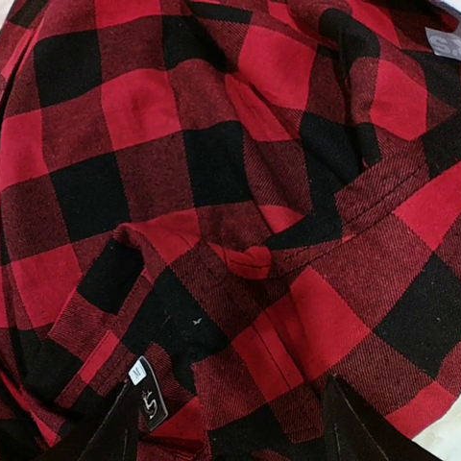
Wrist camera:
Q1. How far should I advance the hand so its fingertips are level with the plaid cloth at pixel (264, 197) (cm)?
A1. 7.8 cm

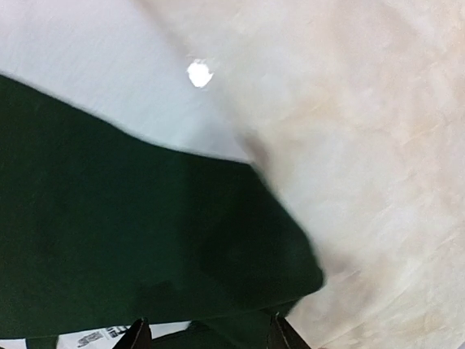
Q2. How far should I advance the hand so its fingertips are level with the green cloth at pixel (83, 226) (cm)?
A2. 5.3 cm

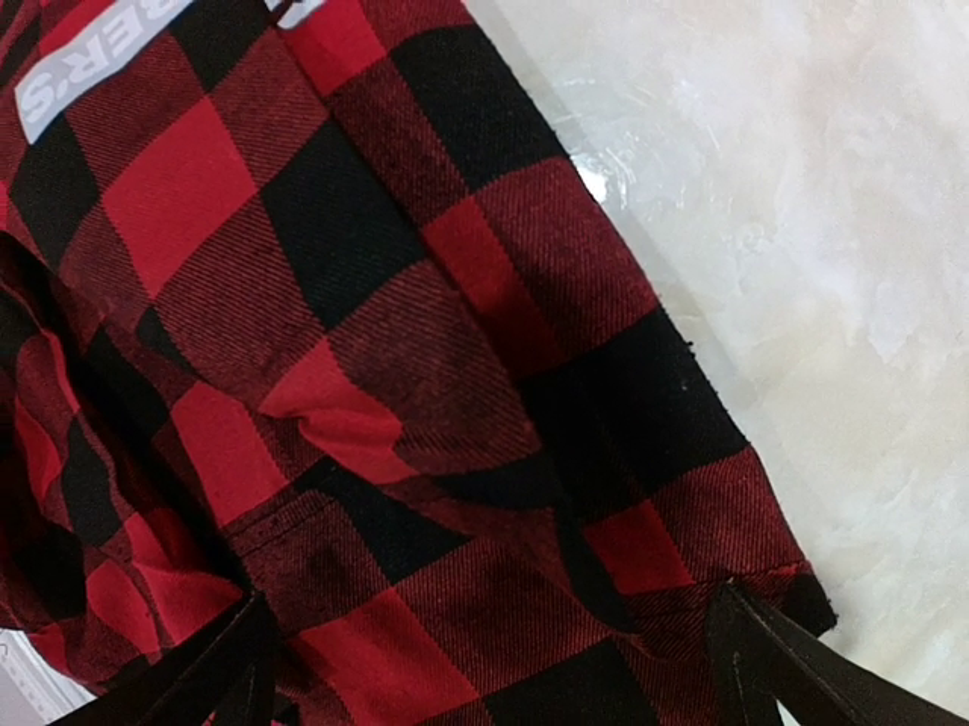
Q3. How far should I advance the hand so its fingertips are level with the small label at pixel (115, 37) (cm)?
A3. 6.7 cm

